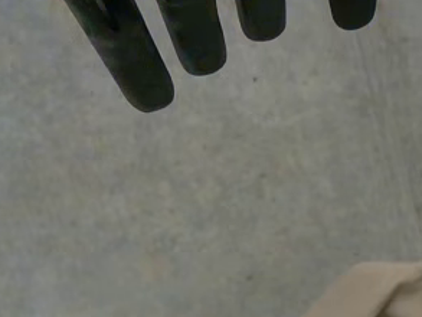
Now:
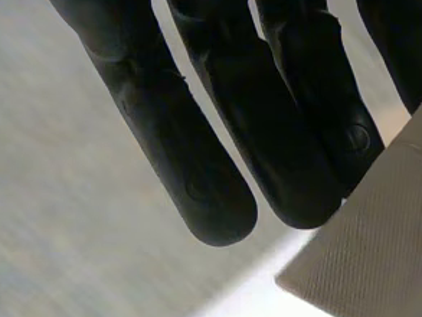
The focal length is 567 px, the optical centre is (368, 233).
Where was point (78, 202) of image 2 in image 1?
[81, 247]
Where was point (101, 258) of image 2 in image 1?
[78, 310]
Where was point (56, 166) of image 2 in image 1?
[77, 205]
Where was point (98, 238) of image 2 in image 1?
[85, 289]
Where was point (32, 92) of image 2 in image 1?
[87, 128]
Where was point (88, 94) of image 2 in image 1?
[141, 151]
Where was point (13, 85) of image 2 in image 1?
[72, 115]
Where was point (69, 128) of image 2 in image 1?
[107, 175]
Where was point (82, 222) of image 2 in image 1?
[76, 268]
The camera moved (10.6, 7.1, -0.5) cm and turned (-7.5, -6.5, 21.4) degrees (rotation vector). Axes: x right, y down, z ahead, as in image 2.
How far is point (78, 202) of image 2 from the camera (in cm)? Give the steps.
Same point in image 1: (81, 247)
Lens distortion: small
With the camera's turn undone = (81, 247) rotated by (7.5, 6.5, -21.4) degrees = (168, 262)
Shift in x = 168 − 78 = 90 px
Pixels from centre = 168 − 368 = -200 px
Depth = (focal length × move right − pixels from centre × move ahead) / shift = (567 × 10.6 − (-200) × (-0.5)) / 90 = (6010.2 − 100) / 90 = 5910.2 / 90 = 65.7 cm
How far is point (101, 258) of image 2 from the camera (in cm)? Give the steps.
Same point in image 1: (78, 310)
Lens distortion: small
With the camera's turn undone = (78, 310) rotated by (7.5, 6.5, -21.4) degrees = (189, 317)
Shift in x = 189 − 101 = 88 px
Pixels from centre = 189 − 368 = -179 px
Depth = (focal length × move right − pixels from centre × move ahead) / shift = (567 × 10.6 − (-179) × (-0.5)) / 88 = (6010.2 − 89.5) / 88 = 5920.7 / 88 = 67.3 cm
